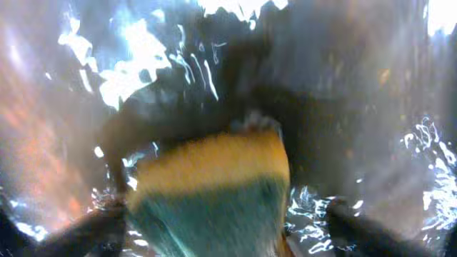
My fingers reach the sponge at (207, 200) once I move 0.2 inches to the left, 0.8 inches up and 0.7 inches back.
